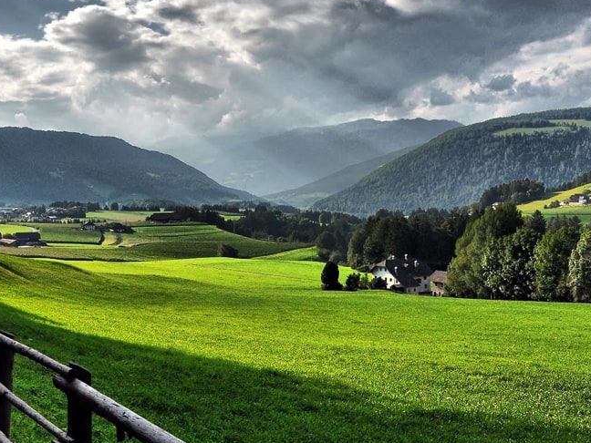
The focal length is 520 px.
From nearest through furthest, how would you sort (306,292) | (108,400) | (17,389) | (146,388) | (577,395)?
(108,400) < (17,389) < (146,388) < (577,395) < (306,292)

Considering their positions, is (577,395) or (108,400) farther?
(577,395)

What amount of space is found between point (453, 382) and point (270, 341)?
1132cm

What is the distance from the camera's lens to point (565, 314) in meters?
49.2

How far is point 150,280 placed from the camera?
6986cm

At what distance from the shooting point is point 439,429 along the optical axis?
1407 cm

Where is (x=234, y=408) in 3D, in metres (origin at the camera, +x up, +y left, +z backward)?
(-5.38, 1.75, -14.71)

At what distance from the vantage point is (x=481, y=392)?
61.0 feet

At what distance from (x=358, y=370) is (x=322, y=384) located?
3.32 m

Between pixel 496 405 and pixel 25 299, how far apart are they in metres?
34.2

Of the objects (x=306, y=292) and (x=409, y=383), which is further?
(x=306, y=292)

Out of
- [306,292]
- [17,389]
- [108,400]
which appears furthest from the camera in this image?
[306,292]

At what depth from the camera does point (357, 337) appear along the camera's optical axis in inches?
1291

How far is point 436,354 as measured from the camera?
87.0 ft

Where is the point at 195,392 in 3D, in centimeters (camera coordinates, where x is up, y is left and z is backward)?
(-546, 319, -1627)

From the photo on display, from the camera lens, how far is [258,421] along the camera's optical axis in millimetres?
13759

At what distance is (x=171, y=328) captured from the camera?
32051 mm

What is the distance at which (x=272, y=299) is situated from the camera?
5784 cm

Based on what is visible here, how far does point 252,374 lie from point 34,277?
4192 centimetres

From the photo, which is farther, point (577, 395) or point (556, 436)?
point (577, 395)

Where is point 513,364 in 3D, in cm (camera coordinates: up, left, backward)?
(-646, -982, -2417)

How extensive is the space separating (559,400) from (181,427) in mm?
12594

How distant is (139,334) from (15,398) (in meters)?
22.4
